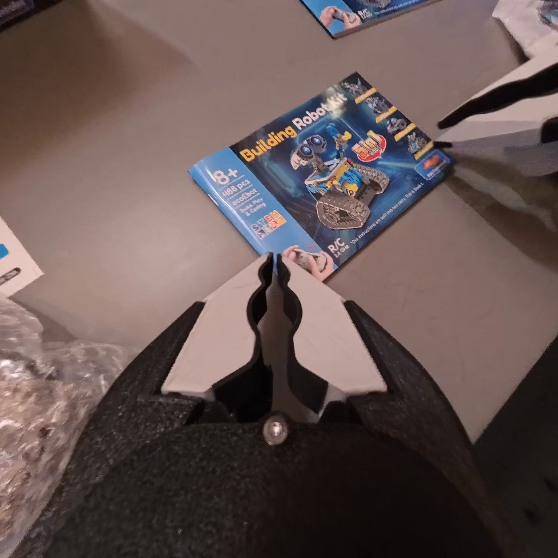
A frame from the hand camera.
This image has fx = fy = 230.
**Question:** I need the actual distance from the white card at (12, 256) to the blue instruction booklet at (320, 181), not the on-screen one. (Unit: mm)
**Answer:** I'd say 221 millimeters.

**Question:** I need the actual distance from point (191, 311) to the grey table at (121, 151), not the on-screen one. (Unit: mm)
**Answer:** I'd say 169 millimeters.

**Question:** I need the actual distance from point (217, 90) to point (358, 54), not the on-screen one. (Unit: mm)
**Answer:** I'd say 148 millimeters.

**Question:** I need the actual distance from point (43, 188) to point (411, 100), not the on-screen one. (Unit: mm)
**Answer:** I'd say 318 millimeters.

**Question:** I need the actual distance from point (65, 346) to point (486, 102), not the on-screen one. (Unit: mm)
**Answer:** I'd say 312 millimeters.

**Question:** How far back from the lens is the blue instruction booklet at (320, 181), in mm?
**Answer:** It's 189 millimeters away.

**Question:** Which one is deeper in the image, the grey table at (121, 151) or the white card at (12, 256)?
**Answer:** It would be the grey table.

**Question:** what depth is point (486, 102) at
(Unit: mm)
**Answer:** Point (486, 102) sits about 167 millimeters away.

